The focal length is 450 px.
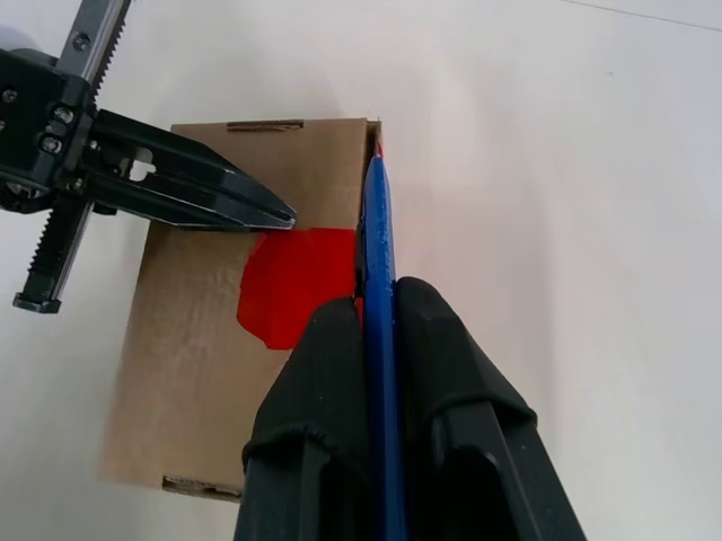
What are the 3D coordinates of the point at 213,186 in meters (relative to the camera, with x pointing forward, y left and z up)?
(0.145, 0.045, 0.026)

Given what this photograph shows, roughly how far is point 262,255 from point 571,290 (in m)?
0.152

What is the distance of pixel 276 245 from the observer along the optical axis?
0.147m

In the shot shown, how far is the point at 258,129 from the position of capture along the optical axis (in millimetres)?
167

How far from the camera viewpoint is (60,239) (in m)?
0.146

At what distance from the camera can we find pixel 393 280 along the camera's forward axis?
93 millimetres

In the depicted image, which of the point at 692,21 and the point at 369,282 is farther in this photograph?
the point at 692,21

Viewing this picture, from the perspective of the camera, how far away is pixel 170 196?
0.465ft

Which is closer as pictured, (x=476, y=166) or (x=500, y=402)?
(x=500, y=402)

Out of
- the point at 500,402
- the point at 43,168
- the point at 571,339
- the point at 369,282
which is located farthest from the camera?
the point at 571,339

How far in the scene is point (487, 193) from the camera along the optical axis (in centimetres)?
23.1

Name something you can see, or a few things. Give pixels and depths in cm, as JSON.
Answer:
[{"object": "blue cutter", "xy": [378, 236], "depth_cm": 9.7}]

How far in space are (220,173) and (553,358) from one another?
0.169 meters

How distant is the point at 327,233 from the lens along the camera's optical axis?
0.145 m

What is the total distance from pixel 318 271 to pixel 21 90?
0.325 ft

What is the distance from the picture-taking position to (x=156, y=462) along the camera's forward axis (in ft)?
0.424

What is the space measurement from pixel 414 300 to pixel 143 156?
0.115 meters

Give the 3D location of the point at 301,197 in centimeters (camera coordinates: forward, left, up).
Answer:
(15.3, 1.7, 2.4)
